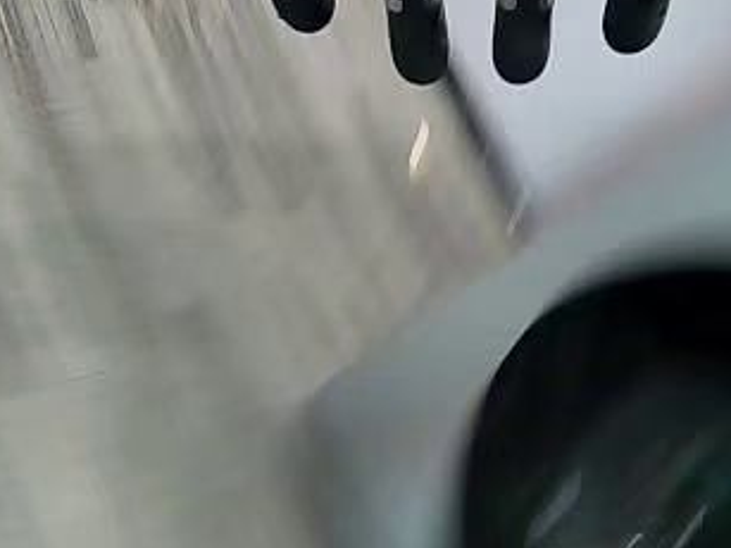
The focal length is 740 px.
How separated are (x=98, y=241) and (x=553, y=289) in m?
0.439

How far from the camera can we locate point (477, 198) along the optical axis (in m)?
1.074

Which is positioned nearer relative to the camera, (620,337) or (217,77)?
(620,337)

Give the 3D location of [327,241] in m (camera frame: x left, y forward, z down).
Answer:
(0.043, 0.890, -0.039)

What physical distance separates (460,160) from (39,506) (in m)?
0.692

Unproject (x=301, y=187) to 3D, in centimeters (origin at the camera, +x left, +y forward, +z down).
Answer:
(7.5, 90.7, -10.5)

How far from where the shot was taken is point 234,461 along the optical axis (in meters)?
0.721

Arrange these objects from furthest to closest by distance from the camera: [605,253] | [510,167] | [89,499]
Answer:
[510,167] → [89,499] → [605,253]

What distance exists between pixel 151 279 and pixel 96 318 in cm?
6.3

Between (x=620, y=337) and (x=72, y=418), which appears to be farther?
(x=72, y=418)

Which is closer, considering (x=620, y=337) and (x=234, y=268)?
(x=620, y=337)

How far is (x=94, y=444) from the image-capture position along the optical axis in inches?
26.34

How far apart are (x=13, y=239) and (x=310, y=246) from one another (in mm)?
295

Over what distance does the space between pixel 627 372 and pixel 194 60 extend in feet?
2.081

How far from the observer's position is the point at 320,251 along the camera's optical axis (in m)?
0.878

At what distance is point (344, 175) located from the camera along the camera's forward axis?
951 millimetres

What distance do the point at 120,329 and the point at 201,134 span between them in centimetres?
25.2

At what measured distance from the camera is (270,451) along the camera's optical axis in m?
0.742

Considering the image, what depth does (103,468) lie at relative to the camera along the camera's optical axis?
0.665 m

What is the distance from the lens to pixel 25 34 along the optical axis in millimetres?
795

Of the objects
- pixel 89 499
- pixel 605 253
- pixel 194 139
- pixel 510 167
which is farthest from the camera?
pixel 510 167

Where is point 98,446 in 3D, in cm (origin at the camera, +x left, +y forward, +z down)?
(21.4, 67.0, 14.0)

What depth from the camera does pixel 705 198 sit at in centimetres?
42.7
